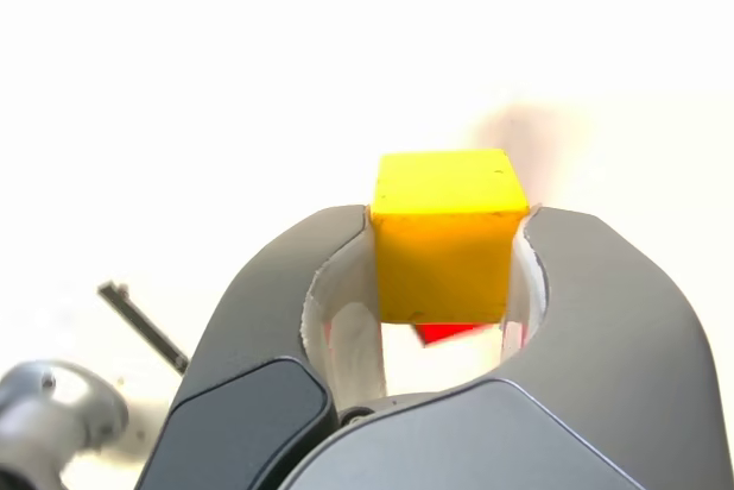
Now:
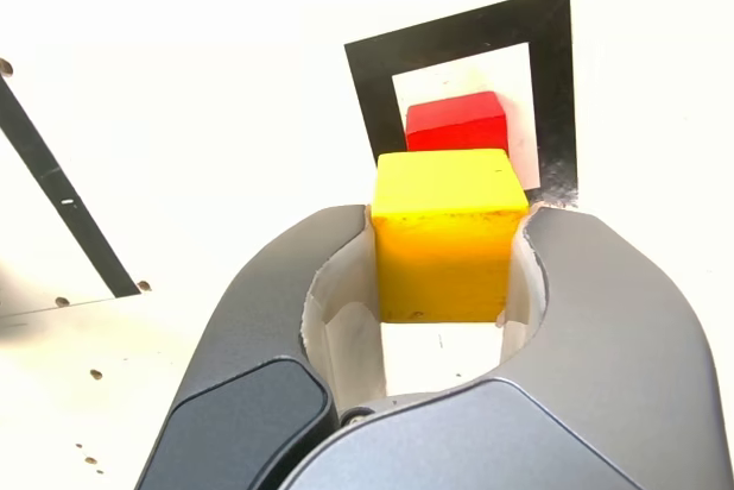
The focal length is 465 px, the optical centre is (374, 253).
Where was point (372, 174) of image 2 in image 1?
hidden
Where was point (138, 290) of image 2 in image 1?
hidden
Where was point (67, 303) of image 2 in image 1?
hidden
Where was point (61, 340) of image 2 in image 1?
hidden
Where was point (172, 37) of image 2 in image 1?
[229, 246]
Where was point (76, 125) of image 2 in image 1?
[176, 311]
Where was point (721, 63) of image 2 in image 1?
[638, 180]
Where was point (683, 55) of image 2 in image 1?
[605, 181]
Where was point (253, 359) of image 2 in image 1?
on the gripper
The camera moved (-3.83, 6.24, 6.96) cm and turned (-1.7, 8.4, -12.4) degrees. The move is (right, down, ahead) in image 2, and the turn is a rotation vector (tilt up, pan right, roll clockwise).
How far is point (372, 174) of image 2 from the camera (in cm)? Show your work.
Same point in image 1: hidden, so can't triangulate
Estimated depth ~ 24.1 cm
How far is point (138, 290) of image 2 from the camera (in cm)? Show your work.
Same point in image 1: hidden, so can't triangulate
Estimated depth ~ 29.7 cm
